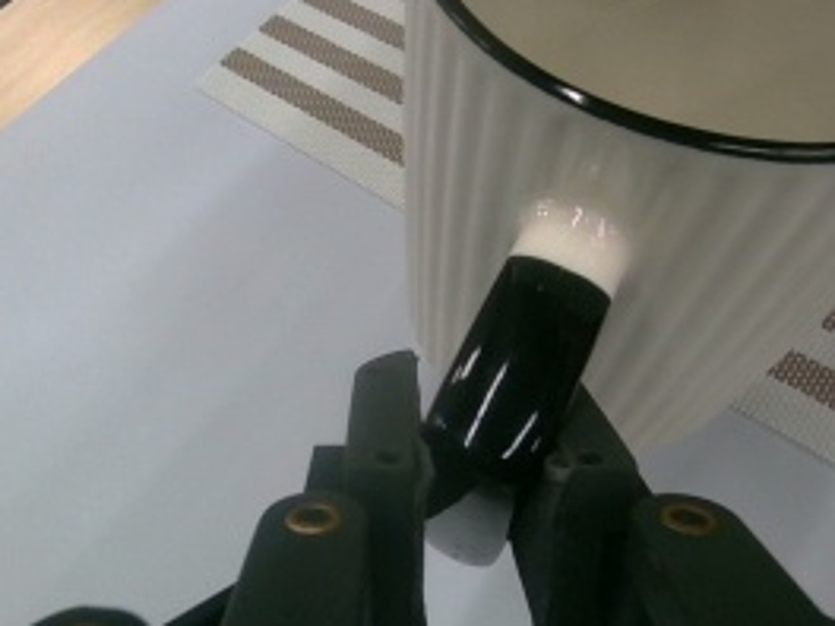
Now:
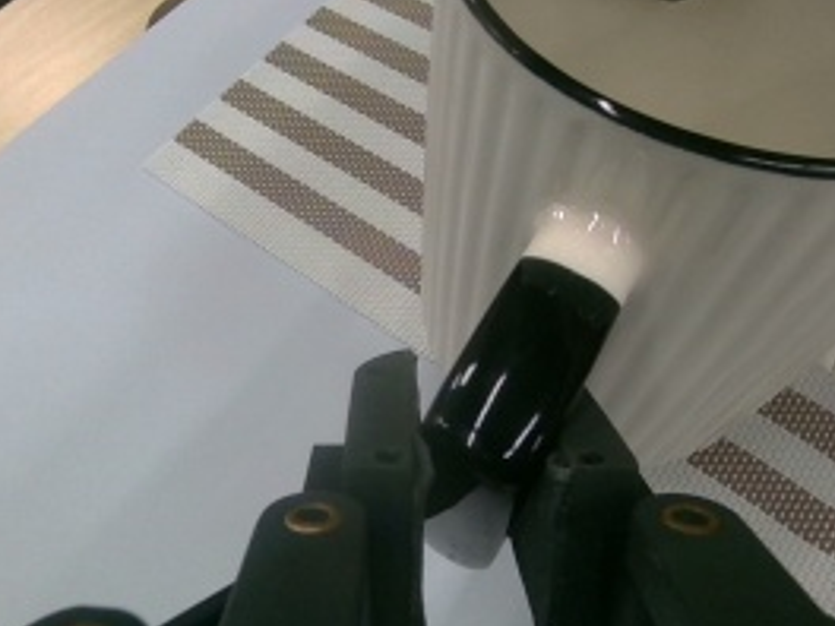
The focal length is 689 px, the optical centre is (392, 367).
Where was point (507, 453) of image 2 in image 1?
on the gripper
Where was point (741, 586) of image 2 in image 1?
on the gripper
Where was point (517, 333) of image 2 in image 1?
on the gripper
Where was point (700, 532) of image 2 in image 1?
on the gripper
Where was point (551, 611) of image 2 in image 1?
on the gripper
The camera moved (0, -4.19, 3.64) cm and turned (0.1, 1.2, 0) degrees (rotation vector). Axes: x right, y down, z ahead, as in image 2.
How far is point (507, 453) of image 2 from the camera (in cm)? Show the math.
In image 1: it moves with the camera, so can't triangulate
Depth by eye ≈ 6.8 cm
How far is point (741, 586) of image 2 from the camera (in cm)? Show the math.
In image 1: it moves with the camera, so can't triangulate
Depth by eye ≈ 5.9 cm
